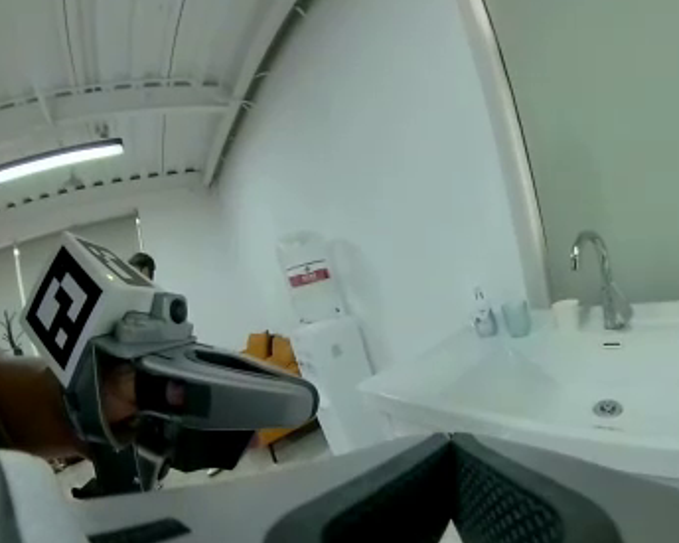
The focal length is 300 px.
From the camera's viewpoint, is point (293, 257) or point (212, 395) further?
point (293, 257)

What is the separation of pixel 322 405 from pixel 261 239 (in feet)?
5.646

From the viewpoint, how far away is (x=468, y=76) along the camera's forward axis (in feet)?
2.675

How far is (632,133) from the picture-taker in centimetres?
52.0

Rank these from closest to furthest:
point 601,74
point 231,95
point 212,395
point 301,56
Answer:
1. point 212,395
2. point 601,74
3. point 301,56
4. point 231,95

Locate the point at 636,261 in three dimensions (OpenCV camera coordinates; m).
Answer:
(0.823, -0.045, 0.564)

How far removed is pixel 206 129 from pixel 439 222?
10.496 feet

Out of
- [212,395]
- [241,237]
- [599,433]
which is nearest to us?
[212,395]

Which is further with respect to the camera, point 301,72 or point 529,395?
point 301,72

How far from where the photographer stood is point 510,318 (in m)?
0.735

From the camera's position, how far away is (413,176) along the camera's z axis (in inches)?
43.47

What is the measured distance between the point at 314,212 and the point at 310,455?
5.042 feet

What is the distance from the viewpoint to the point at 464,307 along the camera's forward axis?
3.258ft

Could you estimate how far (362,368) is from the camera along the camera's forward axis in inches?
62.17

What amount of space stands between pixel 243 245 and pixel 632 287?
11.161 ft

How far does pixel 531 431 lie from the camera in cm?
31.6

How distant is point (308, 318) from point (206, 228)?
10.430 ft

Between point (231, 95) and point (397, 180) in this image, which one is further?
point (231, 95)

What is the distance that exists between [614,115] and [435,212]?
0.680m

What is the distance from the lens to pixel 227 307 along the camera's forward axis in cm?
415.9

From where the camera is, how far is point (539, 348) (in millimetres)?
638

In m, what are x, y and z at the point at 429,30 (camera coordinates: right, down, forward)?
(0.251, -0.894, 0.915)

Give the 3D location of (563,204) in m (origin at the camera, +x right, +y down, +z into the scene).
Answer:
(0.680, -0.232, 0.746)
